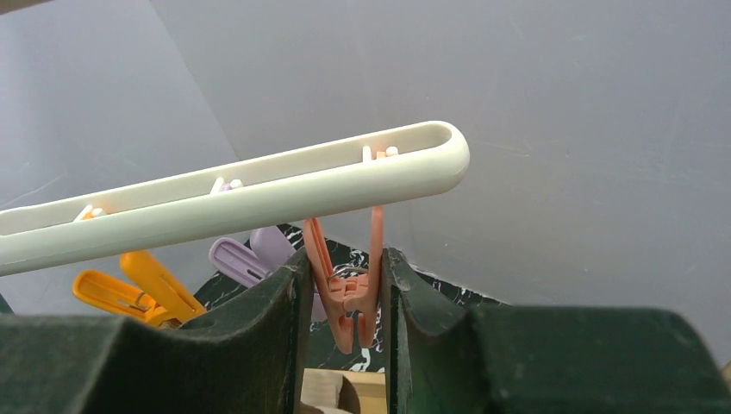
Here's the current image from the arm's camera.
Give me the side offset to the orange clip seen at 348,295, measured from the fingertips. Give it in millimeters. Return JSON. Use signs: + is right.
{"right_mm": 1}
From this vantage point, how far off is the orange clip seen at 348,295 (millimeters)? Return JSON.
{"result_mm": 142}
